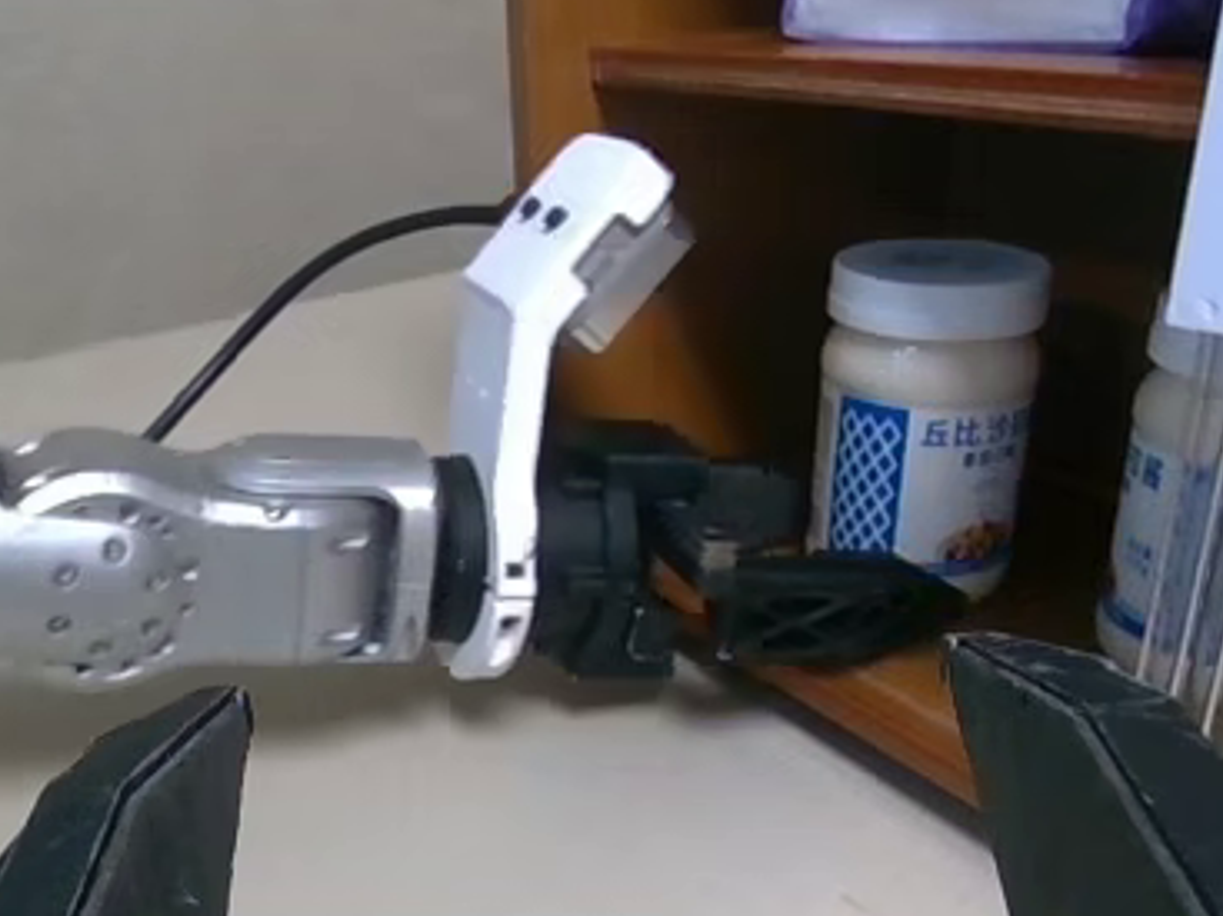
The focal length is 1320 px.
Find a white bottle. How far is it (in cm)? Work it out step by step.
Pixel: (928, 361)
Edge pixels: (900, 553), (947, 240)
Size in the image = √((947 − 900)² + (553 − 240)²) = 317 px
Real size ≈ 7.5 cm
Depth = focal length × real size ÷ size in the image = 1320 × 7.5 ÷ 317 = 31.2 cm
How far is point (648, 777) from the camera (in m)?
0.311
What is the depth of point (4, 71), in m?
0.952
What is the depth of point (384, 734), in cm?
32.8
